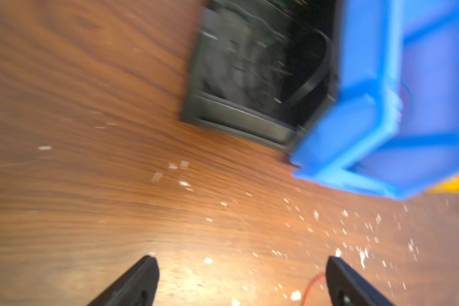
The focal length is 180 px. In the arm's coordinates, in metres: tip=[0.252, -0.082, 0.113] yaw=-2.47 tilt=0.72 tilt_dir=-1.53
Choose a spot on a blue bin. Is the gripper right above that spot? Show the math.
Blue bin: pixel (379, 164)
Where the gripper would land: (194, 220)
Error right in the image ≈ 0.240 m
Error up in the image ≈ 0.054 m
Image right, in the arm's axes = (cos(yaw), sin(yaw)) = (cos(-2.47), sin(-2.47)) = (-0.783, -0.622)
Image up, in the arm's axes = (-sin(yaw), cos(yaw)) = (0.622, -0.783)
Move = error right * image right + error up * image up = 0.240 * (-0.783, -0.622) + 0.054 * (0.622, -0.783) = (-0.154, -0.192) m
Goal = tip + move = (0.252, -0.082) + (-0.154, -0.192) = (0.098, -0.274) m
Distance to move = sqrt((-0.154)^2 + (-0.192)^2) = 0.246 m
Lined up (within 0.02 m)? 0.246 >= 0.02, so no
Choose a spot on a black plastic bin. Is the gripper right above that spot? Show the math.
Black plastic bin: pixel (263, 79)
Where the gripper would land: (194, 220)
Error right in the image ≈ 0.077 m
Error up in the image ≈ 0.145 m
Image right, in the arm's axes = (cos(yaw), sin(yaw)) = (cos(-2.47), sin(-2.47)) = (-0.783, -0.622)
Image up, in the arm's axes = (-sin(yaw), cos(yaw)) = (0.622, -0.783)
Move = error right * image right + error up * image up = 0.077 * (-0.783, -0.622) + 0.145 * (0.622, -0.783) = (0.030, -0.161) m
Goal = tip + move = (0.252, -0.082) + (0.030, -0.161) = (0.282, -0.243) m
Distance to move = sqrt(0.030^2 + (-0.161)^2) = 0.164 m
Lined up (within 0.02 m)? 0.164 >= 0.02, so no
